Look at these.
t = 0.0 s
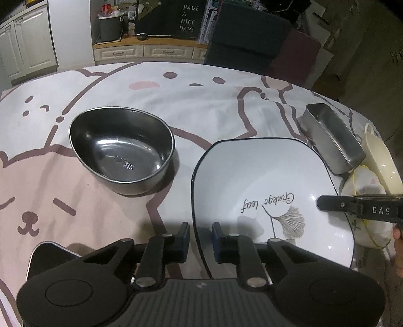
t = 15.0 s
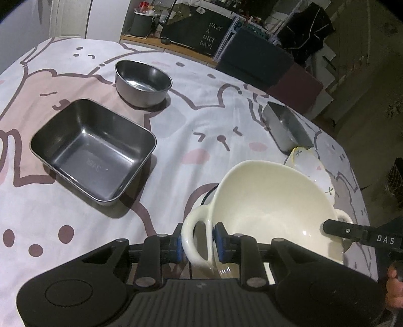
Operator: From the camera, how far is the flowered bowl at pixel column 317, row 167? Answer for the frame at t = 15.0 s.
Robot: 38.1 cm
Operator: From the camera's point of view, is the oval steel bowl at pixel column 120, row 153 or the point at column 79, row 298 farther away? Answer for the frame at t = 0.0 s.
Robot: the oval steel bowl at pixel column 120, row 153
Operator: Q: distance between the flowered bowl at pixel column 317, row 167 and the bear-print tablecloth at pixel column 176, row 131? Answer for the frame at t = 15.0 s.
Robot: 32.9 cm
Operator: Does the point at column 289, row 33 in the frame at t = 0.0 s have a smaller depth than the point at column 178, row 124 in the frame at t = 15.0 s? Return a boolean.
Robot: false
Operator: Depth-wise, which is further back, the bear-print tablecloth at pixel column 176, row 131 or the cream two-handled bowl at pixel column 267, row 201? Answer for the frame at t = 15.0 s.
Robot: the bear-print tablecloth
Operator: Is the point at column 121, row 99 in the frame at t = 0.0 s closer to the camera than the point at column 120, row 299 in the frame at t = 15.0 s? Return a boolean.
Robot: false
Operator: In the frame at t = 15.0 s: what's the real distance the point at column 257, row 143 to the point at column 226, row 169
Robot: 11.7 cm
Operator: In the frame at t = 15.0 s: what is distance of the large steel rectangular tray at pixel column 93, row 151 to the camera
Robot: 21.8 cm
